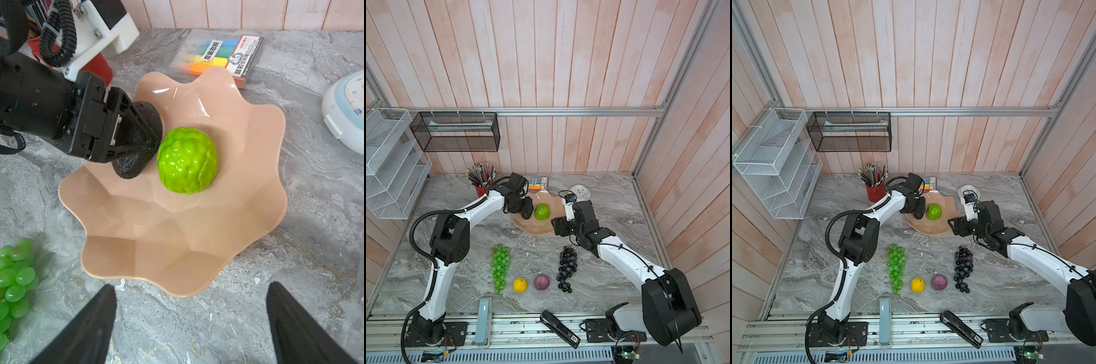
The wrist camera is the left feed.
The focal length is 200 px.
left or right the fruit bowl at (173, 252) = Left.
lateral gap to the dark avocado at (129, 167) = 6.8 centimetres to the left.
